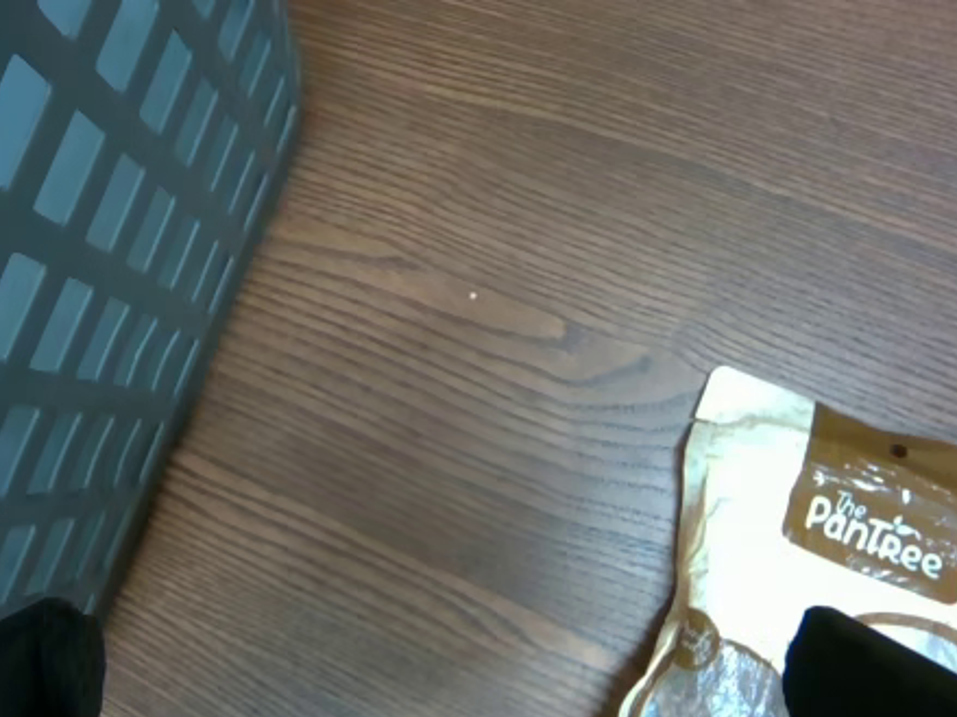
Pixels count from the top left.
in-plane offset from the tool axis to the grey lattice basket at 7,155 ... 0.09 m to the left; 0.05 m up
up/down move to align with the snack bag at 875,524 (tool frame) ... 0.09 m down
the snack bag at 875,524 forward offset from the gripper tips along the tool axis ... 0.15 m
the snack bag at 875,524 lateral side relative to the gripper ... Right
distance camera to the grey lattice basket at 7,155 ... 0.15 m
